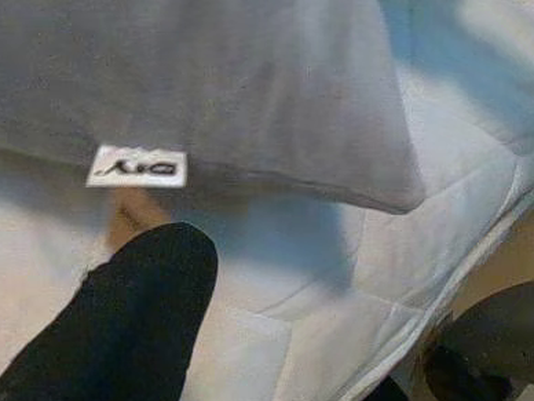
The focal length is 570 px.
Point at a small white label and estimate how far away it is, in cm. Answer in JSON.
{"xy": [139, 167], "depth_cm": 16.0}
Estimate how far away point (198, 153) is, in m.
0.167
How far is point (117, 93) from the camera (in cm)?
15.3
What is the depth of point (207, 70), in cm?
15.5
